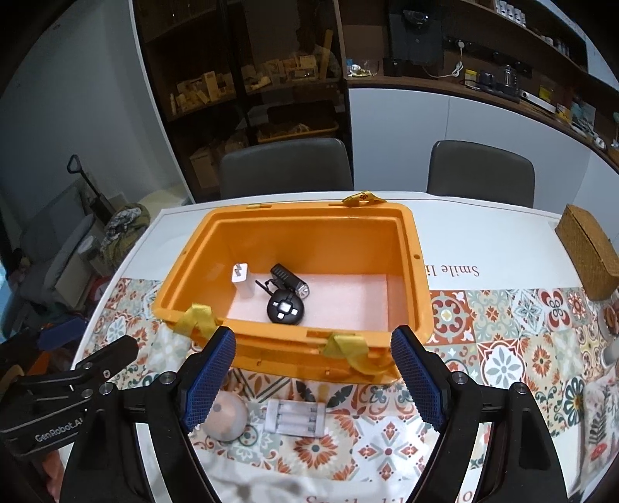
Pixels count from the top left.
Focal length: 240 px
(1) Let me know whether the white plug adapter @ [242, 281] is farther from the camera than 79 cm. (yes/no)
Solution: no
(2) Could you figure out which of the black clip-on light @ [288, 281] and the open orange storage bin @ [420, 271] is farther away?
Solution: the black clip-on light
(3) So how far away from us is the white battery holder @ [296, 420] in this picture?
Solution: 25.9 cm
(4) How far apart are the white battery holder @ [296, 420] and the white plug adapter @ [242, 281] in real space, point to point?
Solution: 21.8 cm
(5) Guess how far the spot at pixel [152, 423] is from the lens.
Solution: 5.1 cm
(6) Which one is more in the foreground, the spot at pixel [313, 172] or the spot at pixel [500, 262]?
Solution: the spot at pixel [500, 262]
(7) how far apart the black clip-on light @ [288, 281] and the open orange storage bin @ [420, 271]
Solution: 20.5 cm
